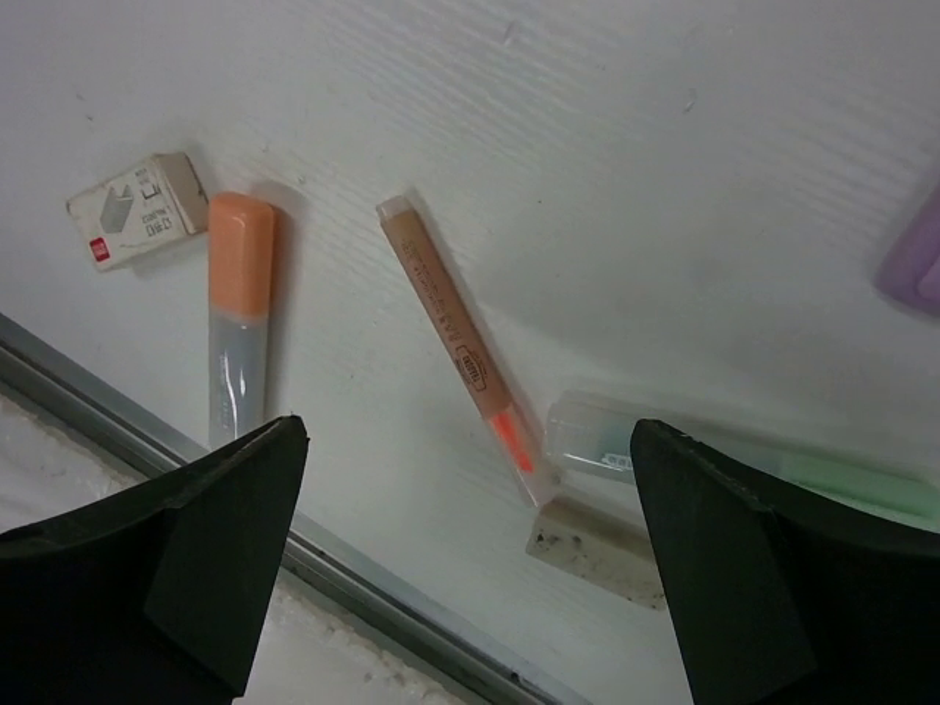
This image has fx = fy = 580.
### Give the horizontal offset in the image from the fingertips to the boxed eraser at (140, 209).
Should be 12.0 cm left.

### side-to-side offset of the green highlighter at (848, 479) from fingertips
That's 11.4 cm right.

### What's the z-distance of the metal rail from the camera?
Close to 28.8 cm.

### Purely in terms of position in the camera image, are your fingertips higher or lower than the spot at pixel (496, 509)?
In the camera image, the fingertips appear higher than the spot at pixel (496, 509).

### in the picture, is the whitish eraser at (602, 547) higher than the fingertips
No.

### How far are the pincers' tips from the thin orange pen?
Looks like 5.4 cm.

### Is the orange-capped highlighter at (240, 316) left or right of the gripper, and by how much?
About 8.4 cm left.

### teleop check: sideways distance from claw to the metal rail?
Just about 4.9 cm left.

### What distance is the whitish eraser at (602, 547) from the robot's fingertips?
Estimated at 9.0 cm.

